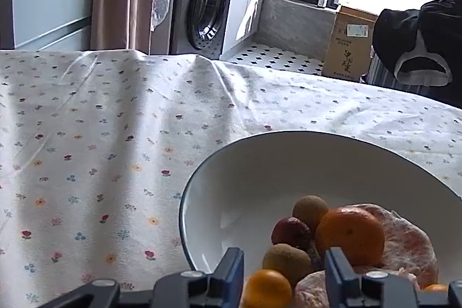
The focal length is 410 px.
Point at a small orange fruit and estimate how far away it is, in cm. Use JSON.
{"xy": [349, 228], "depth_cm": 23.7}
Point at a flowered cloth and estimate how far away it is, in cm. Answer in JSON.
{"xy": [26, 177], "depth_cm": 26.3}
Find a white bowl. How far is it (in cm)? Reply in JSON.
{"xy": [250, 184], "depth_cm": 28.3}
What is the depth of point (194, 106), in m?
0.404
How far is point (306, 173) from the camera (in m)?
0.310
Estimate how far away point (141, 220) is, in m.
0.254
